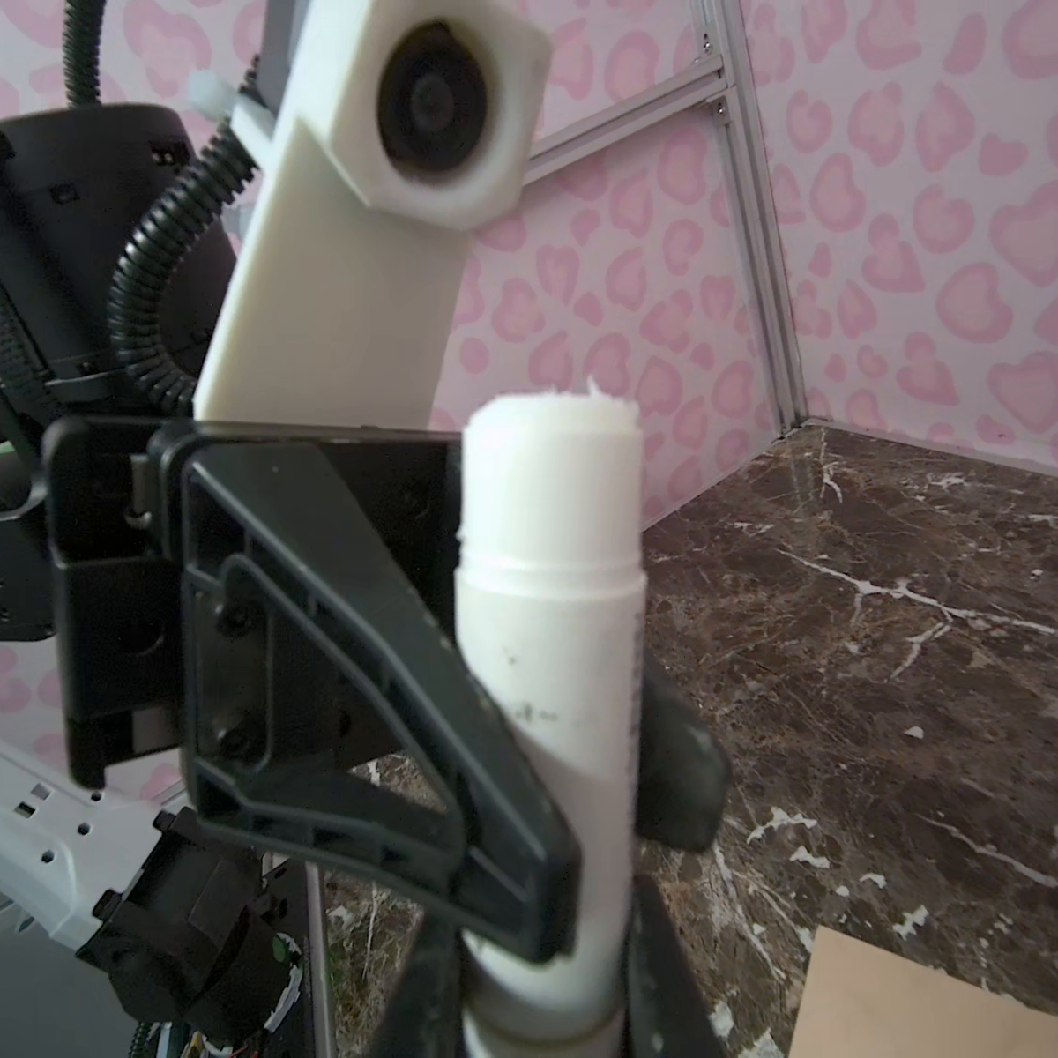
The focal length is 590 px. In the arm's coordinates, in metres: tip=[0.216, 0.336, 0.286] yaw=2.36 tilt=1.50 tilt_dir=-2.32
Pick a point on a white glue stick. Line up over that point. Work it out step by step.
White glue stick: pixel (550, 587)
Spot straight below the gripper: (528, 869)
Offset right in the image ≈ 0.023 m
Offset up in the image ≈ 0.000 m
Image right, in the arm's axes = (cos(yaw), sin(yaw)) = (cos(2.36), sin(2.36)) = (-0.710, 0.704)
Image up, in the arm's axes = (-sin(yaw), cos(yaw)) = (-0.704, -0.710)
Move = offset right * image right + offset up * image up = 0.023 * (-0.710, 0.704) + 0.000 * (-0.704, -0.710) = (-0.016, 0.016) m
New position = tip + move = (0.216, 0.336) + (-0.016, 0.016) = (0.200, 0.352) m
Distance to move = sqrt((-0.016)^2 + 0.016^2) = 0.023 m
Lined up to begin with (within 0.02 m)? 0.023 >= 0.02, so no
